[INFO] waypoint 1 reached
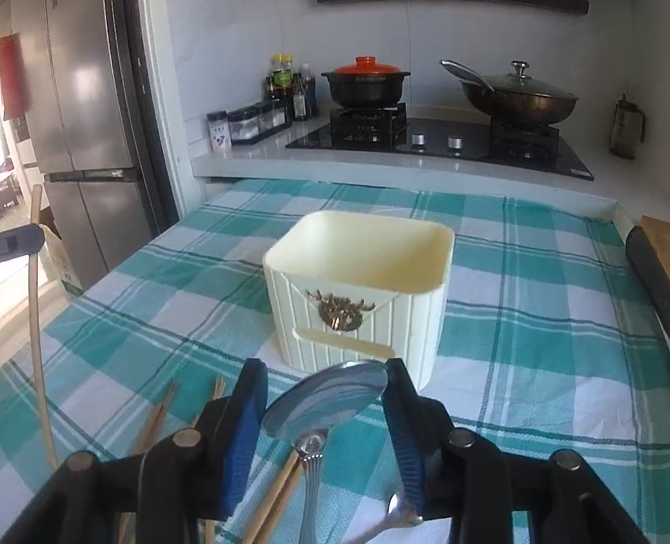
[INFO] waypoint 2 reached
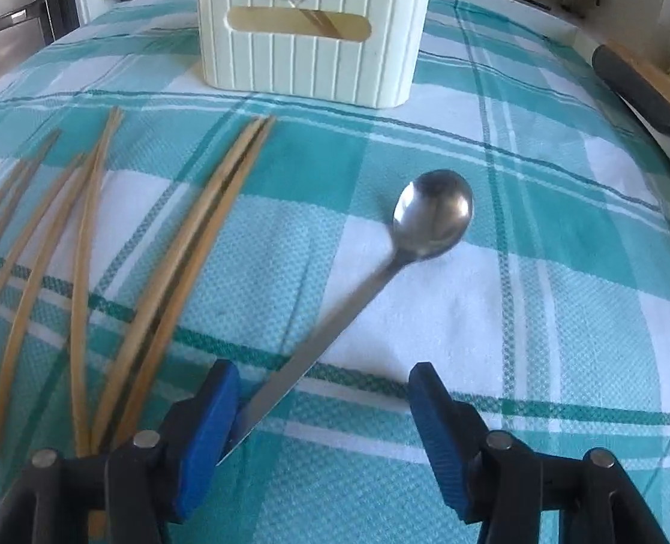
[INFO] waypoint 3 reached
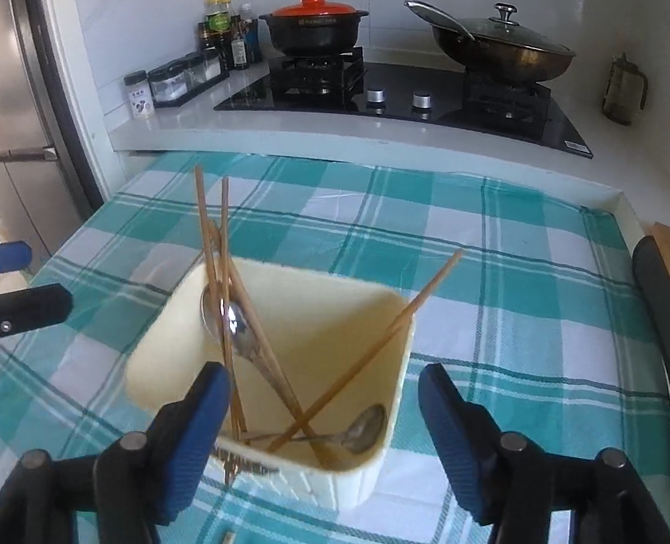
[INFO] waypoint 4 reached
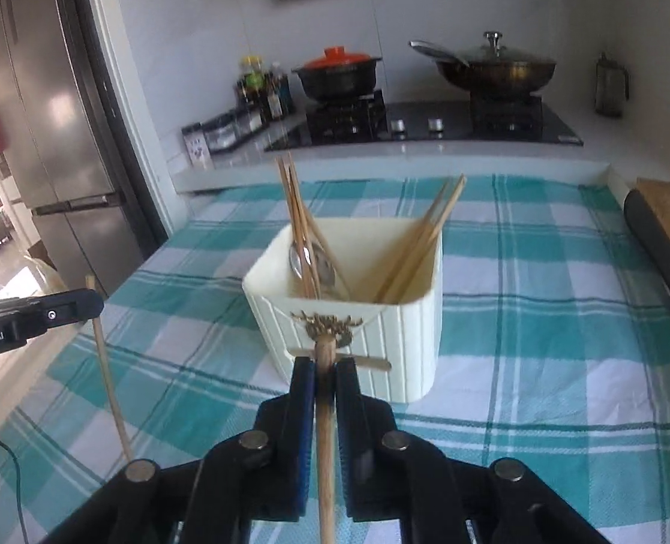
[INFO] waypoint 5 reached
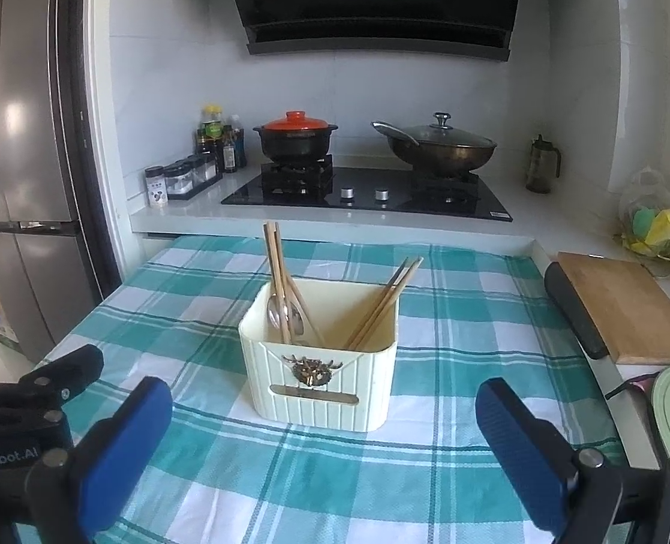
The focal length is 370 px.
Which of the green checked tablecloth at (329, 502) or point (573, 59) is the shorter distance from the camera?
green checked tablecloth at (329, 502)
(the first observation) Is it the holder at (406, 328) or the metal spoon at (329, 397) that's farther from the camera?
holder
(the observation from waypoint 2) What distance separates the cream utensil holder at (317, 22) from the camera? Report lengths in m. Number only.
0.194
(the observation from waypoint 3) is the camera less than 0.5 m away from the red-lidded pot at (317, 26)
No
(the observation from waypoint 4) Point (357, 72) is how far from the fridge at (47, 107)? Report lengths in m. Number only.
0.968
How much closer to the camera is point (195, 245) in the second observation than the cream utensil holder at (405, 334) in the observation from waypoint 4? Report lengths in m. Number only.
0.118
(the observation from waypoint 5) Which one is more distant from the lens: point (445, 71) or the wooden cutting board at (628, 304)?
point (445, 71)
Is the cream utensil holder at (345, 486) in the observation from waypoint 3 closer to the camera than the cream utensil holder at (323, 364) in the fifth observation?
Yes
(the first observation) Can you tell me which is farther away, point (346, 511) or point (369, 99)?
point (369, 99)
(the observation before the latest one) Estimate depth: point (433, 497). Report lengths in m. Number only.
0.061
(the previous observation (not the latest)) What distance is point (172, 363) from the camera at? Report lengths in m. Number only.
0.420
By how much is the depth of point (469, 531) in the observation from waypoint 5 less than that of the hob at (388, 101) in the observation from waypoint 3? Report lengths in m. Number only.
0.386
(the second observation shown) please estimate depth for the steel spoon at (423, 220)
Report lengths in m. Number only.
0.152
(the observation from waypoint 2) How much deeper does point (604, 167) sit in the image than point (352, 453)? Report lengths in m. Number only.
0.128
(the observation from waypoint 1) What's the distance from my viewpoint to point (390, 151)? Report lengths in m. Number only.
0.816
